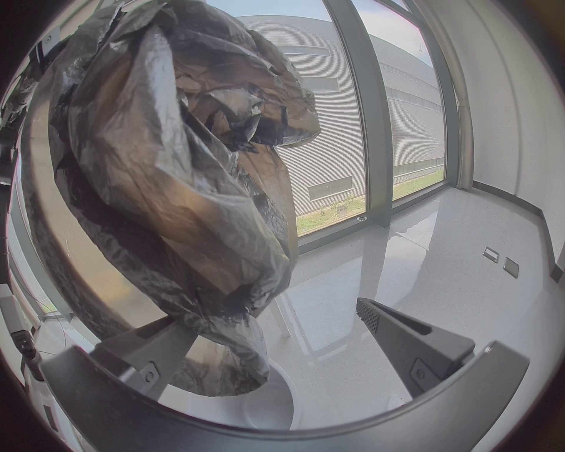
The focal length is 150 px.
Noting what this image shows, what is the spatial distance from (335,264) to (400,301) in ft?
1.194

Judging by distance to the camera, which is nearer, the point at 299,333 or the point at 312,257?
the point at 299,333

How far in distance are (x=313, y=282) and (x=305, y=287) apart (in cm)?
4.7

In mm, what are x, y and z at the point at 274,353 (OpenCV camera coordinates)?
(-26, 446, 438)

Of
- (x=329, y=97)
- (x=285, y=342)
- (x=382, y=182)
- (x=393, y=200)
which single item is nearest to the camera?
(x=285, y=342)

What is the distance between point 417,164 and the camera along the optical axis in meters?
1.045

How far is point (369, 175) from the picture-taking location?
90.2 centimetres

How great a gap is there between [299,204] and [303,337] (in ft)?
2.206

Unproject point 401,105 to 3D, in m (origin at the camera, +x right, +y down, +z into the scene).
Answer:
(0.933, -0.939, 0.790)

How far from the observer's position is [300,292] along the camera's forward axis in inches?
26.12

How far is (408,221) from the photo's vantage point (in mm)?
916

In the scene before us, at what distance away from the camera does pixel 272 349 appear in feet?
1.492

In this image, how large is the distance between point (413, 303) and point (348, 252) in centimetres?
43.1

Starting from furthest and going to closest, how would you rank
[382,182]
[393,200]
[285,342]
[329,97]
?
[393,200]
[382,182]
[329,97]
[285,342]

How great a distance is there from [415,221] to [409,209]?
0.671 ft

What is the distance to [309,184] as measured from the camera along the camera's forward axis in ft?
2.794

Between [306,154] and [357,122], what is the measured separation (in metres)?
0.425

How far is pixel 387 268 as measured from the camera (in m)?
0.642

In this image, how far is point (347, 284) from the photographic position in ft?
2.097

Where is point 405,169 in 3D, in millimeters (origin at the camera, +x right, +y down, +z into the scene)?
(1037, -473, 1016)

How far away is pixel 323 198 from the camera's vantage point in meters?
0.912

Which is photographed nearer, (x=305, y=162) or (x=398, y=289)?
(x=398, y=289)

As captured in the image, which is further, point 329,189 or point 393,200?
point 393,200
